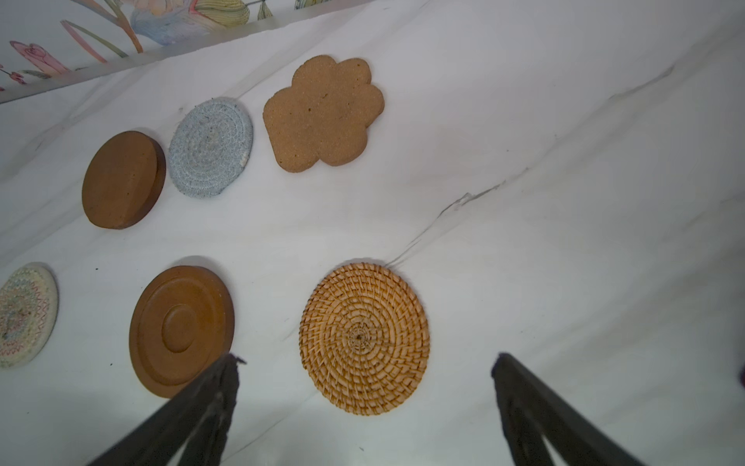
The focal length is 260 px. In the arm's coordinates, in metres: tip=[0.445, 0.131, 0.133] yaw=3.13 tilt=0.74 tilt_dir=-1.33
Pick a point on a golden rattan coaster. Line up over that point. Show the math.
Golden rattan coaster: pixel (363, 324)
Spot straight below the gripper: (397, 330)
Offset right in the image: about -0.028 m
Offset up in the image: about 0.004 m
Image right, in the arm's axes = (cos(yaw), sin(yaw)) = (cos(3.13), sin(3.13)) = (-1.000, 0.012)
Image up, in the arm's axes = (-sin(yaw), cos(yaw)) = (-0.012, -1.000)
Move = offset right * image right + offset up * image up = -0.028 * (-1.000, 0.012) + 0.004 * (-0.012, -1.000) = (0.028, -0.004) m
New position = tip + move = (0.445, 0.131) + (0.028, -0.004) = (0.473, 0.127) m
Distance to move = sqrt(0.028^2 + (-0.004)^2) = 0.028 m
Lined up to begin with (within 0.02 m)? 0.028 >= 0.02, so no
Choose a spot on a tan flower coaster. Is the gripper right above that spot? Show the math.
Tan flower coaster: pixel (319, 115)
Spot straight below the gripper: (397, 330)
Offset right in the image: about -0.071 m
Offset up in the image: about 0.184 m
Image right, in the arm's axes = (cos(yaw), sin(yaw)) = (cos(3.13), sin(3.13)) = (-1.000, 0.012)
Image up, in the arm's axes = (-sin(yaw), cos(yaw)) = (-0.012, -1.000)
Move = offset right * image right + offset up * image up = -0.071 * (-1.000, 0.012) + 0.184 * (-0.012, -1.000) = (0.069, -0.185) m
New position = tip + move = (0.445, 0.131) + (0.069, -0.185) = (0.514, -0.054) m
Distance to move = sqrt(0.069^2 + (-0.185)^2) = 0.197 m
Lined up (within 0.02 m)? 0.197 >= 0.02, so no
